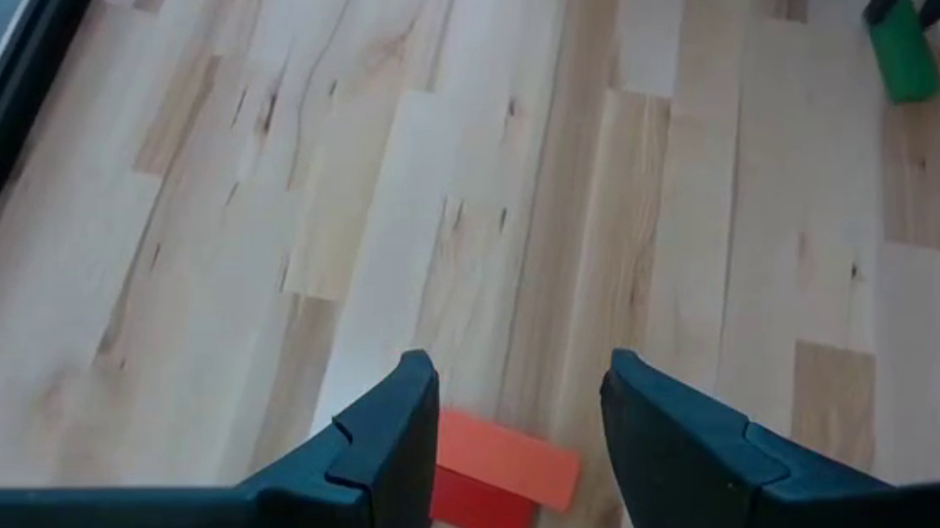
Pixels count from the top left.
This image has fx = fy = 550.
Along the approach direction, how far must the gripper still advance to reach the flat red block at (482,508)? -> 12.5 cm in the pointing direction.
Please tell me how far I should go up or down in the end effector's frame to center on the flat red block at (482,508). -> The gripper should go 14.4 cm down.
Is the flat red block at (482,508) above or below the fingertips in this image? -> In the image, the flat red block at (482,508) is below the fingertips.
